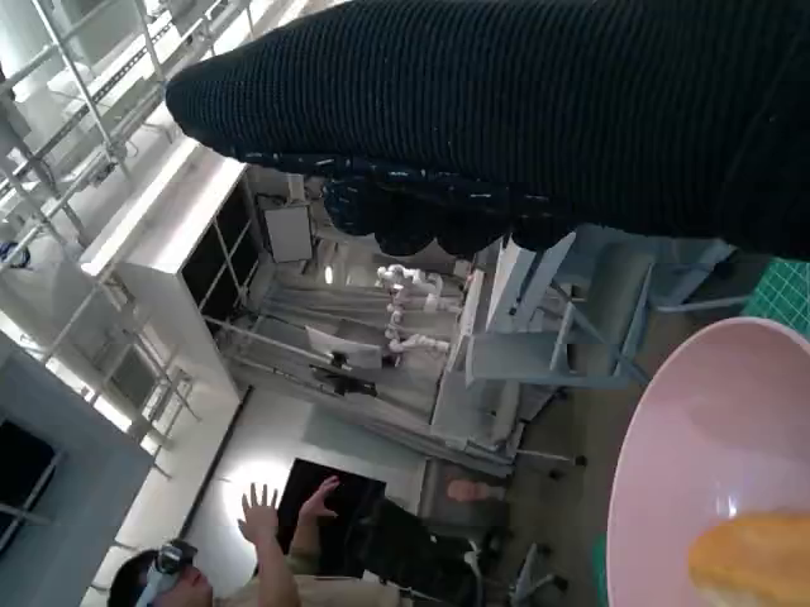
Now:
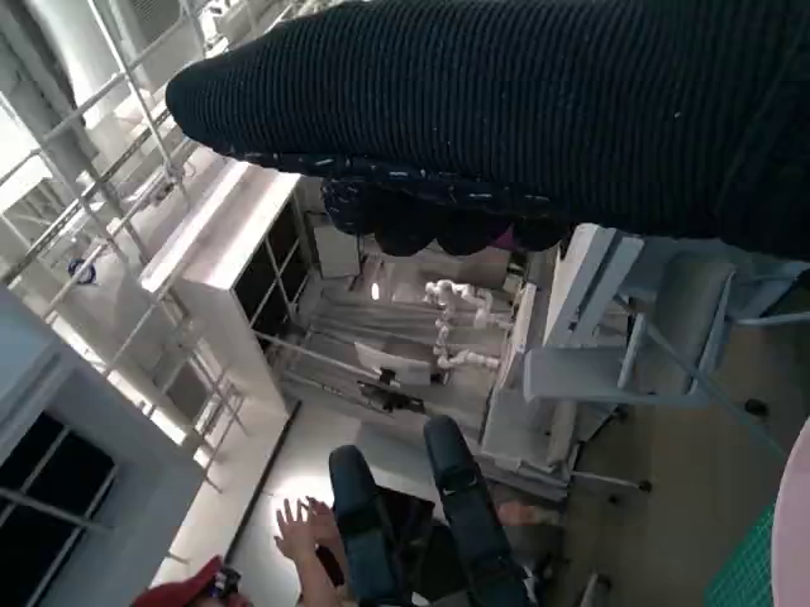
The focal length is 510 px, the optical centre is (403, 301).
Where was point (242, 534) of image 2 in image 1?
[192, 520]
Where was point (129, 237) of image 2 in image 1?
[67, 218]
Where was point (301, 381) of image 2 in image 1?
[253, 365]
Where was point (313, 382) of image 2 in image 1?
[264, 366]
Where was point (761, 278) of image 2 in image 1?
[685, 268]
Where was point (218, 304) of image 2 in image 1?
[164, 288]
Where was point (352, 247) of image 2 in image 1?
[304, 230]
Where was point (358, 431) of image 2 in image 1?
[310, 415]
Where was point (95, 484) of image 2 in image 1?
[34, 475]
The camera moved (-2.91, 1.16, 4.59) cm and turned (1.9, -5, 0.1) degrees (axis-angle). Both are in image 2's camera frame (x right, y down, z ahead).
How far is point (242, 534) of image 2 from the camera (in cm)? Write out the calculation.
In image 1: (192, 520)
Lens distortion: small
With the camera's turn undone = (192, 520) rotated by (-1.9, 5, -0.1) degrees = (240, 533)
Parallax in x = 240 - 242 = -2 px, too small to triangulate
Estimated depth ≈ 399.3 cm
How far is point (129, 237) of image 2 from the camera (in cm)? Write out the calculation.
In image 1: (67, 218)
Lens distortion: small
With the camera's turn undone = (67, 218) rotated by (-1.9, 5, -0.1) degrees = (129, 240)
Parallax in y = 240 - 237 = 3 px, too small to triangulate
Estimated depth ≈ 290.3 cm
